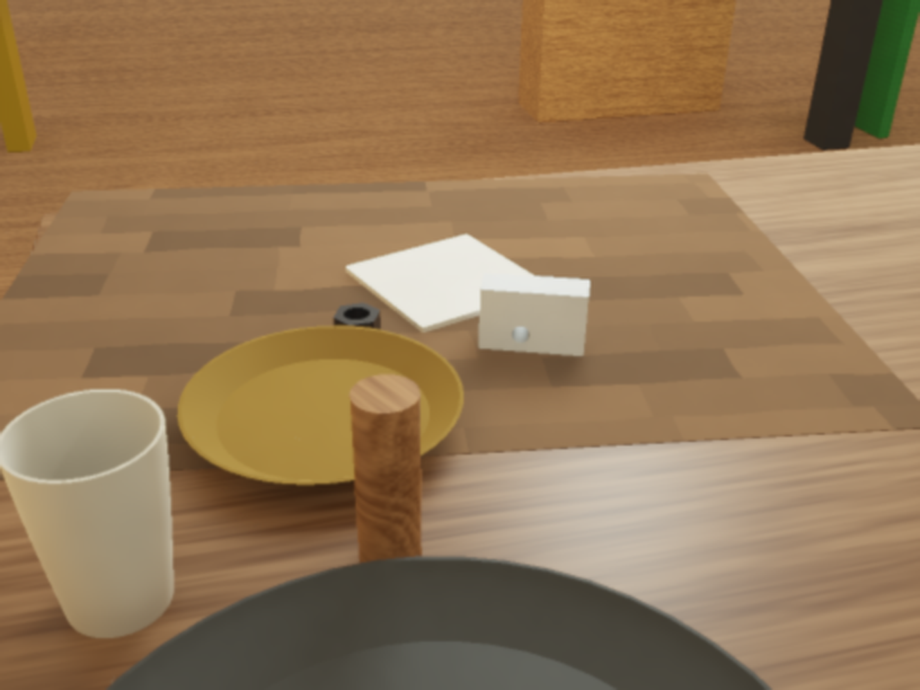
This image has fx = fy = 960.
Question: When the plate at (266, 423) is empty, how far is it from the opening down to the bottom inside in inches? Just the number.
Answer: 0.5

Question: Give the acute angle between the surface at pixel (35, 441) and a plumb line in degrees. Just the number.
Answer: 4

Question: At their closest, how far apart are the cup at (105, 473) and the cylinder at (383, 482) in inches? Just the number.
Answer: 2.8

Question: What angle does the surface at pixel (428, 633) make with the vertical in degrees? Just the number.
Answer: 70

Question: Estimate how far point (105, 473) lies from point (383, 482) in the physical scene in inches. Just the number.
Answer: 4.2

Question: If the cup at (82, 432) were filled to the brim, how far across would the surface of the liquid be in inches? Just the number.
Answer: 2.2

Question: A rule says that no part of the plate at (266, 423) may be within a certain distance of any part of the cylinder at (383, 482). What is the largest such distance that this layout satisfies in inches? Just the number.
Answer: 0.9

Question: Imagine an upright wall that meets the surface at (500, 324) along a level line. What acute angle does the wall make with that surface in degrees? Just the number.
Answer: 0

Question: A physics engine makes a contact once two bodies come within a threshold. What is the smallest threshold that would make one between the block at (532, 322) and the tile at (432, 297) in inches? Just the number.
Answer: 0.7

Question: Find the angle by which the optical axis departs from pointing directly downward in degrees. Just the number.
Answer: 59

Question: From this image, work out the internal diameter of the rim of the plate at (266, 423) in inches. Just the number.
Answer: 5.7

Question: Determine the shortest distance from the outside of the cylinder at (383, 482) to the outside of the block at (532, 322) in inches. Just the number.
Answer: 6.7

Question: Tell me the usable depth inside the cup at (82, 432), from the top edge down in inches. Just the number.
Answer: 3.2

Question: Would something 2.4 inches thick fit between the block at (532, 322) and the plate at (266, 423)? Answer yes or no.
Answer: no

